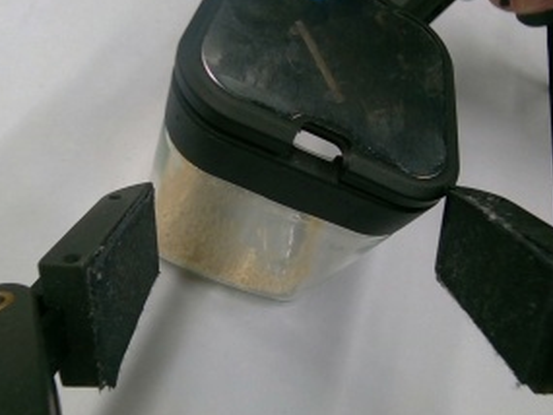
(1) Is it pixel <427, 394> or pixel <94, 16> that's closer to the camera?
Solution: pixel <427, 394>
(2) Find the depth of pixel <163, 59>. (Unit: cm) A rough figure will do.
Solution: about 20 centimetres
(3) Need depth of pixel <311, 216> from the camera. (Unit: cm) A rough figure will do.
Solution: about 11 centimetres
